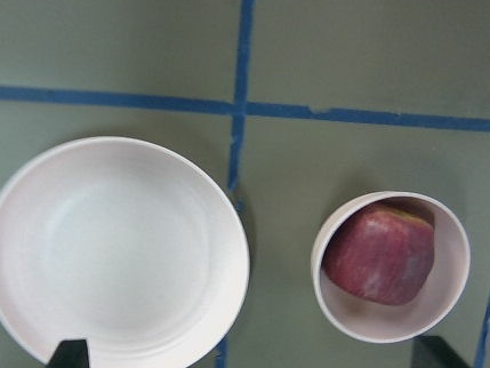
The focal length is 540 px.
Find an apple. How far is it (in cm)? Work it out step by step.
Location: (379, 254)
Endpoints: (359, 296), (405, 204)
Apparent span = sqrt((405 - 359)^2 + (296 - 204)^2) = 103 px
True span ≈ 8.1 cm
Depth = focal length * true span / apparent span = 540 * 8.1 / 103 = 42.5 cm
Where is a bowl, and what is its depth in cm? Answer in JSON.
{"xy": [367, 320], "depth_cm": 43.3}
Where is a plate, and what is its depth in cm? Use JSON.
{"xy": [115, 248], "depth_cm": 42.7}
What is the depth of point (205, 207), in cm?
41.7
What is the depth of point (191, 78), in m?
0.398
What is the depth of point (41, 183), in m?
0.396
